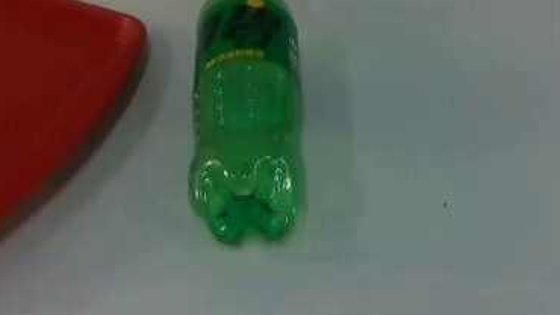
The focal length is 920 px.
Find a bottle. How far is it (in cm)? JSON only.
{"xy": [247, 165], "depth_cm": 47.8}
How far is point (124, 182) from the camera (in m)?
0.547
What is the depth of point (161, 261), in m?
0.507
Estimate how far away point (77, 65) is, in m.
0.609
